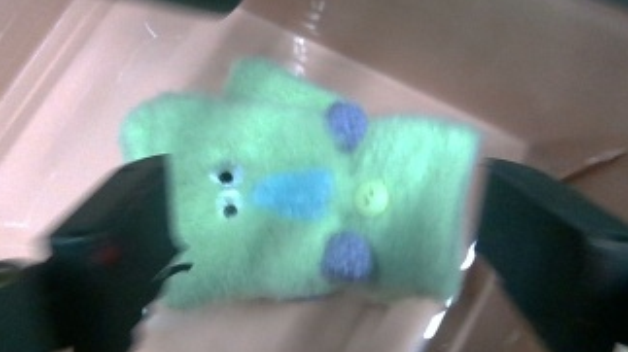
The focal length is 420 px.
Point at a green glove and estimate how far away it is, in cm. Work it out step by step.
Location: (302, 193)
Edges: (297, 79), (304, 296)
Span in pixels = sqrt((304 - 297)^2 + (296 - 79)^2) = 217 px
True span ≈ 7.4 cm
Distance from the camera = focal length * true span / span in pixels = 420 * 7.4 / 217 = 14.3 cm
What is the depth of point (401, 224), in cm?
12.9
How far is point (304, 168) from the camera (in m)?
0.13
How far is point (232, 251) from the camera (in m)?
0.13
